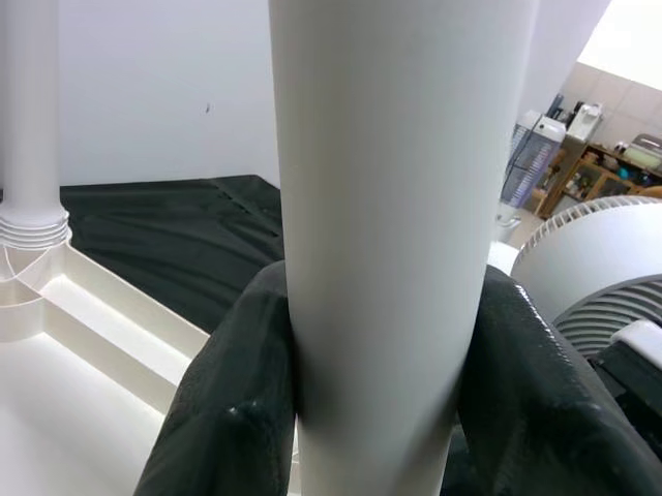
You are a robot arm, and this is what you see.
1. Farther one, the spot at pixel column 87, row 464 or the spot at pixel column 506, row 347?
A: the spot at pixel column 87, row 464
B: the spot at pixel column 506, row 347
A
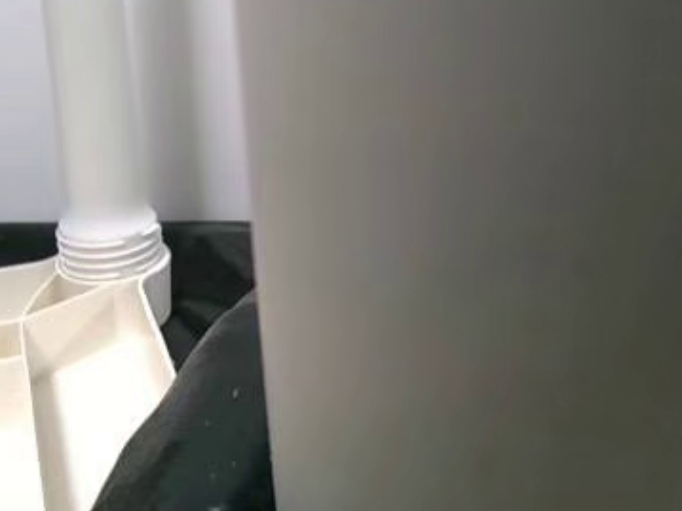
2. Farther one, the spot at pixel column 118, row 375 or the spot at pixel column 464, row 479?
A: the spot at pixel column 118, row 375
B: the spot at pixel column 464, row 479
A
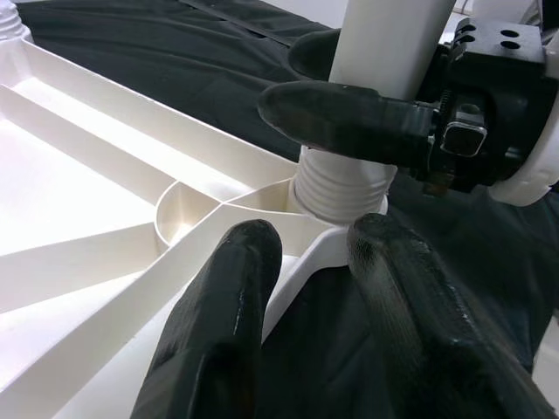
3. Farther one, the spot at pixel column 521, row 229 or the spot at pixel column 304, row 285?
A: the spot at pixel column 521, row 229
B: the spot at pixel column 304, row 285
A
